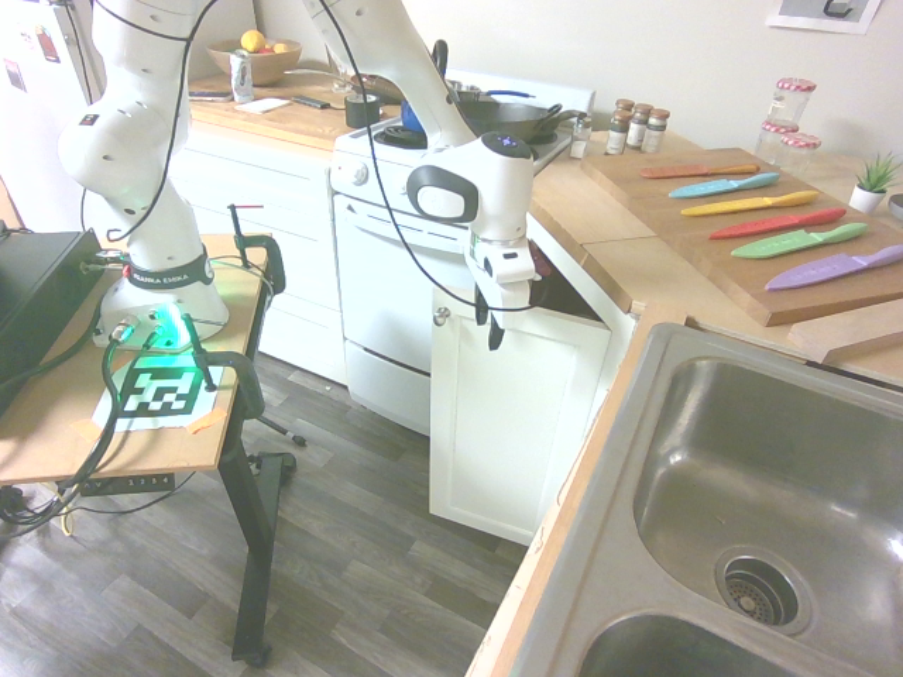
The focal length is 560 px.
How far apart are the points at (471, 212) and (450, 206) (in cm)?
3.0
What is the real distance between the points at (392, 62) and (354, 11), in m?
0.080
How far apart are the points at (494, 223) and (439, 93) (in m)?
0.206
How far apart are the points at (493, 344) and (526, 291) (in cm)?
15.2
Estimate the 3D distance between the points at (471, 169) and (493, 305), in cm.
21.2
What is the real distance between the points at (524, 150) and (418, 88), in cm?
18.8
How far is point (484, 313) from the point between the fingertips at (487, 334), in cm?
4.0
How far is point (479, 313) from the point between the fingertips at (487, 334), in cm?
4.1
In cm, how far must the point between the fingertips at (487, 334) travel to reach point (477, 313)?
4.2
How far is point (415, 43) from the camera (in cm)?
71.8
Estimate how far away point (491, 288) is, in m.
0.856
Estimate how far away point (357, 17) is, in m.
0.645
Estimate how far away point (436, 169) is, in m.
0.755
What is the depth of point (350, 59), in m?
0.687
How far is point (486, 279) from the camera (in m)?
0.878
